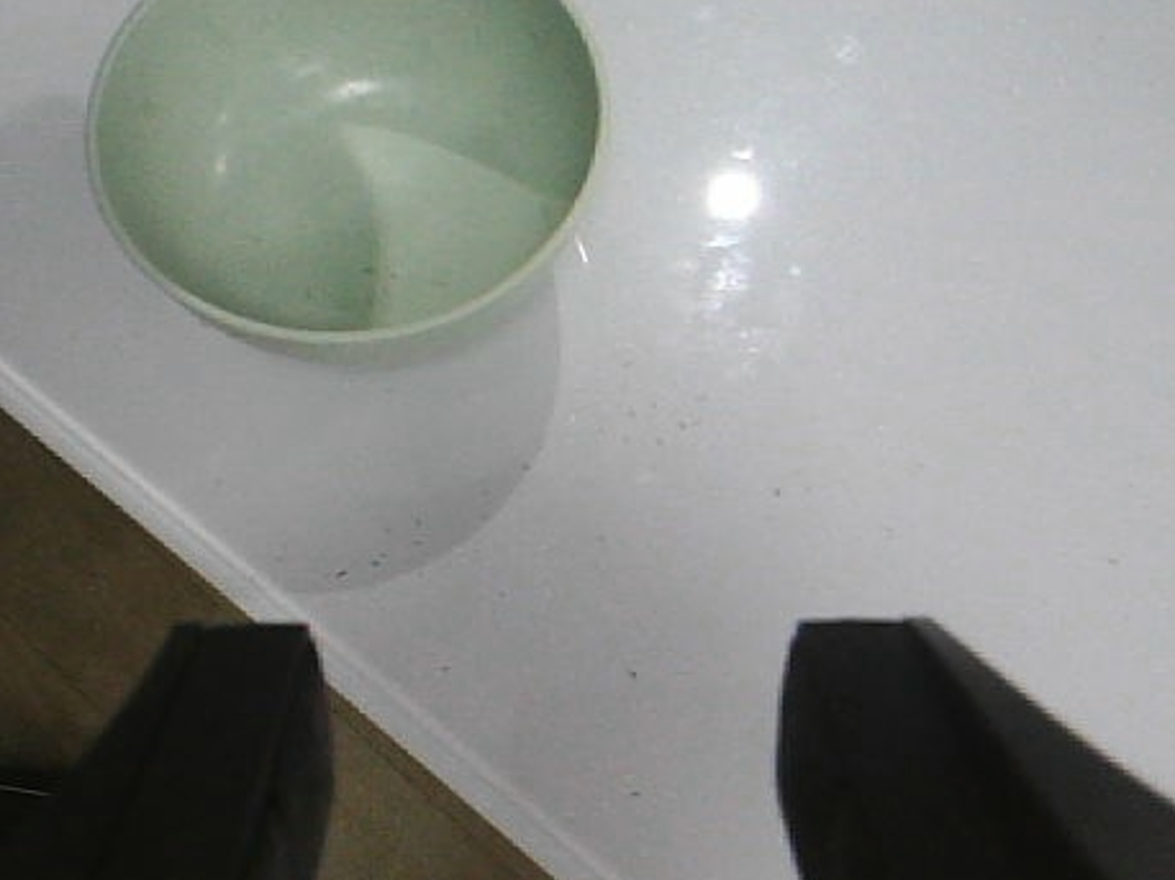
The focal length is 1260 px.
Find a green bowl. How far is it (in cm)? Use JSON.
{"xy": [347, 109], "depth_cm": 39.8}
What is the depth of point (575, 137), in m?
0.338
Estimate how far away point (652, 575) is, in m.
0.339
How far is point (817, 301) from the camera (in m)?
0.372
